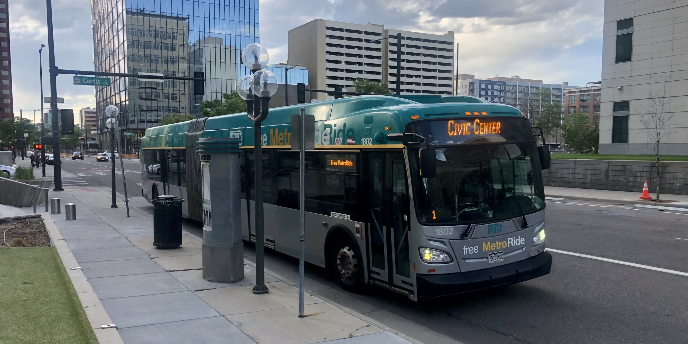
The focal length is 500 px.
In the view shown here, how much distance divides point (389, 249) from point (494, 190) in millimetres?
1628

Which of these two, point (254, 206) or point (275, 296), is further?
point (254, 206)

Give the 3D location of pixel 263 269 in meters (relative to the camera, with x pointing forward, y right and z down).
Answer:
(7.45, -1.19, 1.44)

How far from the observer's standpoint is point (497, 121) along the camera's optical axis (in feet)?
23.0

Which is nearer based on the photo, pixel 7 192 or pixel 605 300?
pixel 605 300

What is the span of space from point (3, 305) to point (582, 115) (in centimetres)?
7334

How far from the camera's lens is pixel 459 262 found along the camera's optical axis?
6488 millimetres

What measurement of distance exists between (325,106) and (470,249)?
357 centimetres

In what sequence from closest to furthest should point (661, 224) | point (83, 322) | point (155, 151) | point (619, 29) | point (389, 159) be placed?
point (83, 322), point (389, 159), point (661, 224), point (155, 151), point (619, 29)

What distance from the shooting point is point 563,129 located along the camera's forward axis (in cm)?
5684

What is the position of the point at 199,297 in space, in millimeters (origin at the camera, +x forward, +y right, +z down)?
(7215, -2076, 1791)

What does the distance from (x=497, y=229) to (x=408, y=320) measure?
1.70m

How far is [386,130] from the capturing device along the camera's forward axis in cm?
692

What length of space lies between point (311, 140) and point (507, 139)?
277cm

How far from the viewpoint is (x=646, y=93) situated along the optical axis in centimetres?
3155

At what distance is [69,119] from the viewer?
2273 centimetres

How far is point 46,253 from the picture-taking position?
993 cm

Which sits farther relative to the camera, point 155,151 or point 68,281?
point 155,151

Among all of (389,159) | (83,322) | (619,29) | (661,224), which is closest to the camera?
(83,322)

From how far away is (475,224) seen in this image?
6547mm

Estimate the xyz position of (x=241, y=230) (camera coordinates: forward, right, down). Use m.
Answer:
(8.90, -1.81, 1.03)

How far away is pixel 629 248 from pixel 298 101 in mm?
15681

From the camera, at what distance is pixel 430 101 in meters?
7.72
